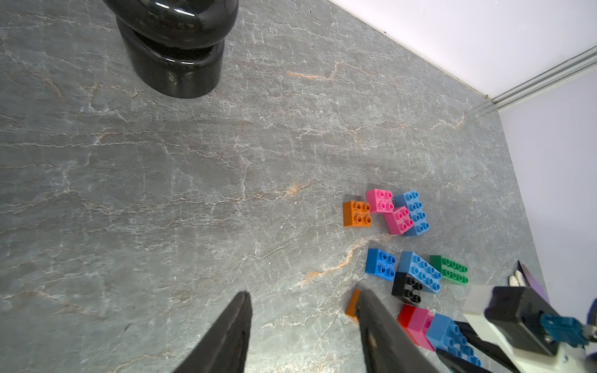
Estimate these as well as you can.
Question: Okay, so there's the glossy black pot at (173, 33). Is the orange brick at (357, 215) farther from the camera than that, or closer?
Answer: Farther.

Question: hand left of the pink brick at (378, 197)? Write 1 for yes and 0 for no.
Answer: 1

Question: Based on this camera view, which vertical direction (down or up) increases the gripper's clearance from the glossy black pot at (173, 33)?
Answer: Down.

